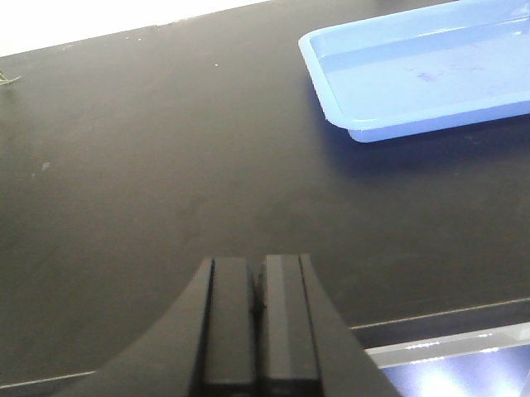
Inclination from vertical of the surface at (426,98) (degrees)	89 degrees
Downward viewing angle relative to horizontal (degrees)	40 degrees
